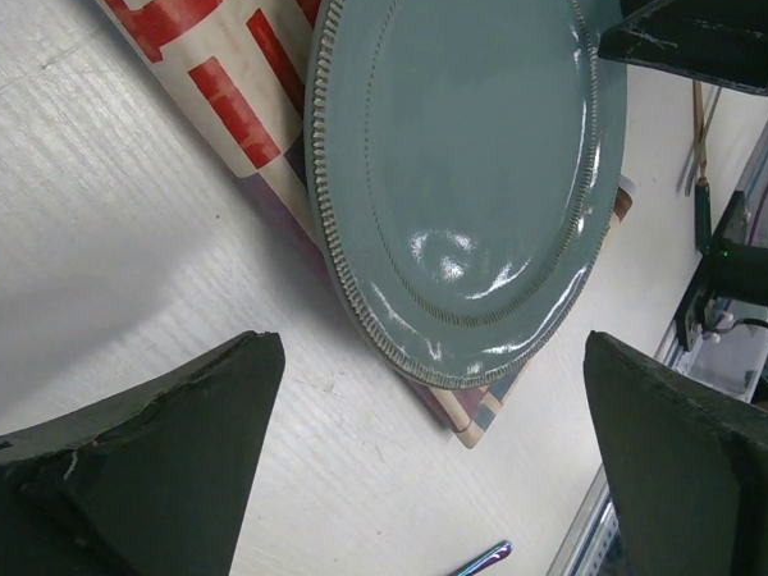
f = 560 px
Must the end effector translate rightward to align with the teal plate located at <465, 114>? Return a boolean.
true
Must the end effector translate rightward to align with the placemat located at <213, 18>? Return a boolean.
false
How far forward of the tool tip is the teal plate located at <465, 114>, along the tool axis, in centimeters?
around 12.4 centimeters
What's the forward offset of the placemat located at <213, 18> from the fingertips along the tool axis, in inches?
around 2.6 inches
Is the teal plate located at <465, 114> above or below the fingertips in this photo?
above
